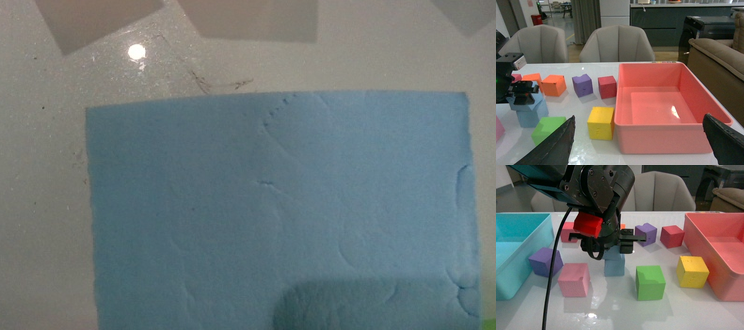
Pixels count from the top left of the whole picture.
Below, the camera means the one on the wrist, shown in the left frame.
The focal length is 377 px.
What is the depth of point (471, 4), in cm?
19.8
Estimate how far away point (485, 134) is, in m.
0.19
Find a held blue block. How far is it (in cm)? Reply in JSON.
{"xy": [282, 240], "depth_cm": 5.7}
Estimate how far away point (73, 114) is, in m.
0.20
